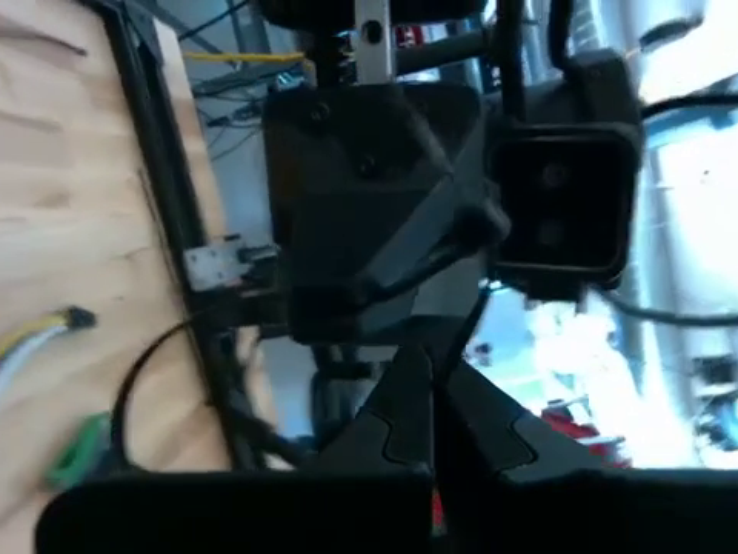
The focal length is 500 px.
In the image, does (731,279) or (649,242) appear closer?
(731,279)

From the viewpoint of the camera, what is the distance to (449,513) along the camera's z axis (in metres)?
0.083

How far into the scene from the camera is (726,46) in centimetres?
283.0

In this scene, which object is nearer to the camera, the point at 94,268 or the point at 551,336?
the point at 94,268

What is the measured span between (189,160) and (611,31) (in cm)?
429.0

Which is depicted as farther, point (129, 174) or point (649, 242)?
point (649, 242)

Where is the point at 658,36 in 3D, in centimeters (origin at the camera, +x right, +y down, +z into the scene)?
(208.9, -173.4, 350.8)

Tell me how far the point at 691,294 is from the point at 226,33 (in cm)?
359.2

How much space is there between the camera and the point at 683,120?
2.159 metres

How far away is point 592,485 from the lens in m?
0.039

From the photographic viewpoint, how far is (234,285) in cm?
66.2

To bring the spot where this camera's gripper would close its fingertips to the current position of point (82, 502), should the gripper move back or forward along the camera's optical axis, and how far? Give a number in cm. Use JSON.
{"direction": "back", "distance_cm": 7.4}

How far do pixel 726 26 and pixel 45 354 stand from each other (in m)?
3.708

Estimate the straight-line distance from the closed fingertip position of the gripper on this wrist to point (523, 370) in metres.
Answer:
4.150

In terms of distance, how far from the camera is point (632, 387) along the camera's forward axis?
3.773m

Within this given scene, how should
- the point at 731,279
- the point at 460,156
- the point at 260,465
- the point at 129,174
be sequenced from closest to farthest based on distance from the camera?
the point at 460,156
the point at 129,174
the point at 260,465
the point at 731,279

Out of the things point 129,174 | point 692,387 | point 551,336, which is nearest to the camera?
point 129,174

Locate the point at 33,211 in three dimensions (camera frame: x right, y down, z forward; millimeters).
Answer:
(-277, -54, 417)

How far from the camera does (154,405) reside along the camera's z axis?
51.9cm

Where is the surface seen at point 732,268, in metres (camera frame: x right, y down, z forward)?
(2.389, -0.056, 3.171)

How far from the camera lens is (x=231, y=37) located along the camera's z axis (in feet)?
9.014

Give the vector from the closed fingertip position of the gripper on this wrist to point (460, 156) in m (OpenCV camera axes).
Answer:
(0.010, -0.050, 0.016)

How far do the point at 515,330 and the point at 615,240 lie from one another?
4076 mm

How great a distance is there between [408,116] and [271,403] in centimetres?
74.5

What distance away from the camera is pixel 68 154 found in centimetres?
47.1

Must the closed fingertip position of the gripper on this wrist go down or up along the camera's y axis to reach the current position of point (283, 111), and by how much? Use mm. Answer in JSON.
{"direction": "up", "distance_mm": 65}

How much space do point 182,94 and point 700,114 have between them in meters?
2.163
